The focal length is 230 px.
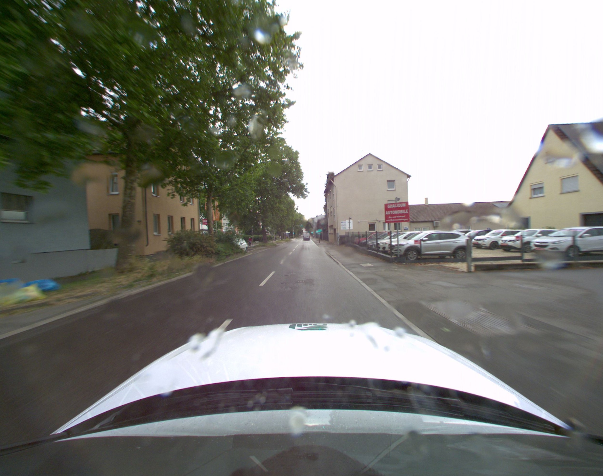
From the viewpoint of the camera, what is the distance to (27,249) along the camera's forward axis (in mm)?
9906

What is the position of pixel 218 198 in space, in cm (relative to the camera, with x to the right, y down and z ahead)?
(-648, -304, 1828)

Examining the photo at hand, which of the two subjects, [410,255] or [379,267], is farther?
[410,255]

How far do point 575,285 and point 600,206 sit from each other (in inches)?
716

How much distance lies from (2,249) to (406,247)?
17.5m

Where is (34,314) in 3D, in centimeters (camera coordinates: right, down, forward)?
(-555, 157, 495)

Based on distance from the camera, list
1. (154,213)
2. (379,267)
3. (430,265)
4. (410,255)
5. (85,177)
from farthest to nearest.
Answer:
(154,213) > (410,255) > (430,265) > (379,267) > (85,177)

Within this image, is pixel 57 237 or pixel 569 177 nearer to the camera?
pixel 57 237

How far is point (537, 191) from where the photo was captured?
2128 cm

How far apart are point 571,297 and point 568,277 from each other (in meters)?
3.40

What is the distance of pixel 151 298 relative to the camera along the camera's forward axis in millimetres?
6102

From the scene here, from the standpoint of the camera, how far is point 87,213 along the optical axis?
41.4 feet

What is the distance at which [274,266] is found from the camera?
12.3 meters

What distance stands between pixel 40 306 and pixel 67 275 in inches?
329

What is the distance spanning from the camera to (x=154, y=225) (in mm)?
18451

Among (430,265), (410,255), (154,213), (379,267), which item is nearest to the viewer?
(379,267)

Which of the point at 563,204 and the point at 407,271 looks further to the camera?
the point at 563,204

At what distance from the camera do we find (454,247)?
12502mm

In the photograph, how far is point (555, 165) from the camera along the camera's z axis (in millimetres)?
19339

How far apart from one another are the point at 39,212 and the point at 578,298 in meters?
18.4

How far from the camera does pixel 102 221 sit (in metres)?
16.9

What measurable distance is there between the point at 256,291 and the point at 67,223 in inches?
452

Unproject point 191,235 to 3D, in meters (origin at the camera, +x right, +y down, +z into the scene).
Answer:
(-5.65, -0.14, 12.07)
